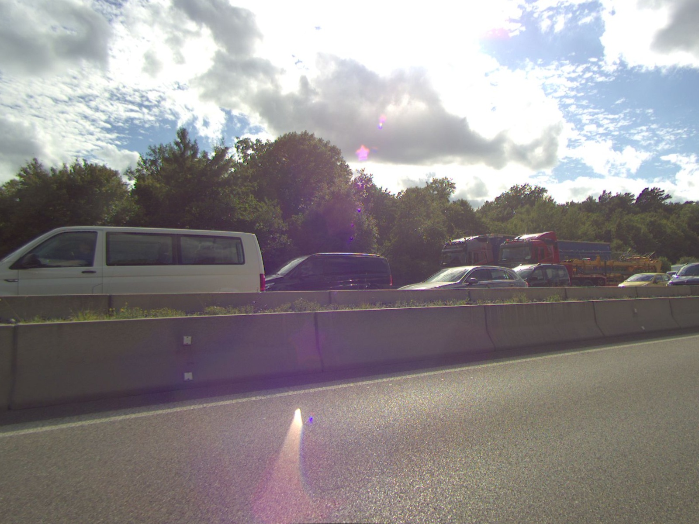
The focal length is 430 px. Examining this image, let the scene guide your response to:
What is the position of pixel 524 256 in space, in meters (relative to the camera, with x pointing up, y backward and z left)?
(0.26, -24.64, -9.97)

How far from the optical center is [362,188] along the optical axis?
5975cm

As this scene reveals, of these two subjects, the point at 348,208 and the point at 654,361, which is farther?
the point at 348,208

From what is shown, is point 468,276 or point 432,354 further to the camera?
point 468,276

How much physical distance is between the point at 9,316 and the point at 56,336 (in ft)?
4.46

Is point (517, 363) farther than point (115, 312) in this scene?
Yes

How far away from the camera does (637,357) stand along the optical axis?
7256mm

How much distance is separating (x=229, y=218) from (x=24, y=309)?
3083 cm

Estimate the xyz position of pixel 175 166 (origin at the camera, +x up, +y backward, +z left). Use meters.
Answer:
(9.84, -45.58, 18.53)

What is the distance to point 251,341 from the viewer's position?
566 cm

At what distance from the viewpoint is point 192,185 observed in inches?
1434

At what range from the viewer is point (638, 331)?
10.2 meters

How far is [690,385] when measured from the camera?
5660 mm

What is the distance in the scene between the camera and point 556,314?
30.2 ft

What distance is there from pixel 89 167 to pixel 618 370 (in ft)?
114

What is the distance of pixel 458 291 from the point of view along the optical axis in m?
9.46

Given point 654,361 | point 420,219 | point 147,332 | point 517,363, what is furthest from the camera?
point 420,219

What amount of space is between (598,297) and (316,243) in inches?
1138

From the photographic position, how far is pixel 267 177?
56303 mm

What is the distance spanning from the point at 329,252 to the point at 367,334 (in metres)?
30.8

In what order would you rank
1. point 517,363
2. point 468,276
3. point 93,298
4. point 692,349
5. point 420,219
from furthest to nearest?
point 420,219
point 468,276
point 692,349
point 517,363
point 93,298

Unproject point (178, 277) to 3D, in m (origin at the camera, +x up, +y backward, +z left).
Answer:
(-0.27, -7.66, 3.07)

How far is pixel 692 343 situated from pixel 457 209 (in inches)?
2230
